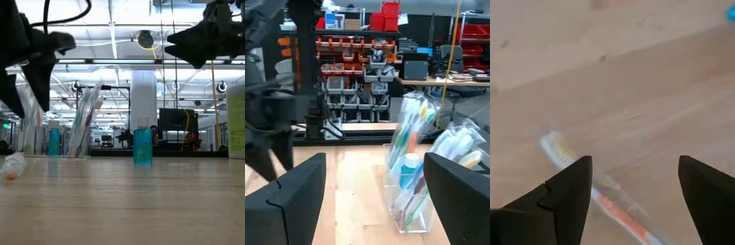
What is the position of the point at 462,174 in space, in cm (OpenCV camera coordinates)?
(3.5, 1.9, 8.2)

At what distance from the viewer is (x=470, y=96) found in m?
2.981

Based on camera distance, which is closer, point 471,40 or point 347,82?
point 347,82

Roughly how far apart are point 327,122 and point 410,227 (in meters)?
0.398

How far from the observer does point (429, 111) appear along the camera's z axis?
0.461m

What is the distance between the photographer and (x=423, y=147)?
0.667m

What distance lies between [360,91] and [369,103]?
0.159 metres

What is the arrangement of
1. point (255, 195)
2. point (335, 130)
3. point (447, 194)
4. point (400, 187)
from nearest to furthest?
point (255, 195) → point (447, 194) → point (400, 187) → point (335, 130)

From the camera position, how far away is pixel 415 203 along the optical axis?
355mm

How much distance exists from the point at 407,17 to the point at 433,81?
2.949 metres

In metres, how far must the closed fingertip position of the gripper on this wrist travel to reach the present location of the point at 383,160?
0.492

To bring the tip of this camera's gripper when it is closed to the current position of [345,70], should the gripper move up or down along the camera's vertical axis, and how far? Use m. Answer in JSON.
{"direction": "up", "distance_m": 0.536}

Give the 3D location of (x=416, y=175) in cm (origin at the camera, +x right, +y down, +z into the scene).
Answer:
(7.7, 8.4, 35.3)

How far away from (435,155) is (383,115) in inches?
90.24

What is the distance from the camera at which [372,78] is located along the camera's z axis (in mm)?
2170

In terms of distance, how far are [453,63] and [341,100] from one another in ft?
5.234

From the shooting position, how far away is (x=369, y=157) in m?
0.600

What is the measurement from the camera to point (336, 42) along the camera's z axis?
6.930 ft

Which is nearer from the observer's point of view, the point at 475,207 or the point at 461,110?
the point at 475,207

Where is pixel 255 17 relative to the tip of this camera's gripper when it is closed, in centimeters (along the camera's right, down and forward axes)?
(-17.4, -17.8, 21.0)

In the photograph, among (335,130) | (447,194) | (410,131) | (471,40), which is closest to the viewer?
(447,194)

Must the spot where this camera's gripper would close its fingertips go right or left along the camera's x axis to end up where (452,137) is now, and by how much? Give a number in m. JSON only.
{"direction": "right", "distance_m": 0.113}

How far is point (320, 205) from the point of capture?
9.3cm

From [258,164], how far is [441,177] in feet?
0.979

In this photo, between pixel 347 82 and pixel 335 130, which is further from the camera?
pixel 347 82

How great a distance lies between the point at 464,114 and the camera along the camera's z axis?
3420 mm

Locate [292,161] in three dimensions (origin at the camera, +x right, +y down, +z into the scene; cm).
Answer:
(-13.3, 6.9, 38.0)
